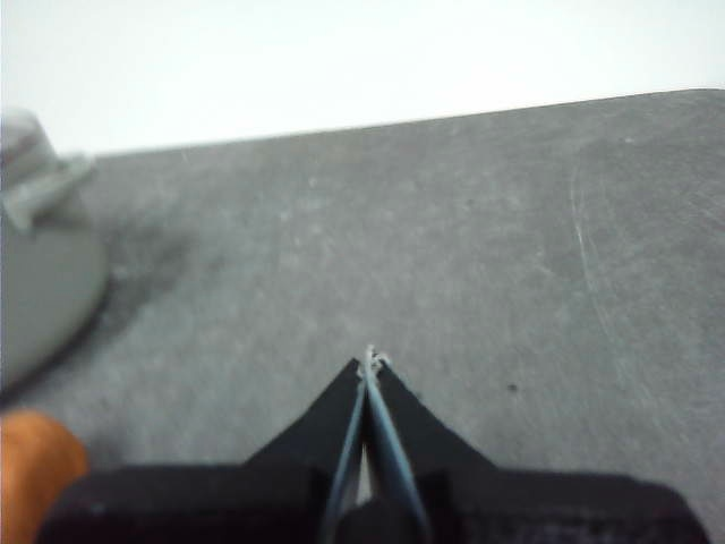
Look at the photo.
(1) I need to know whether the potato seen at (35,469) is less than 30 cm from the hand's fingertips.
Solution: Yes
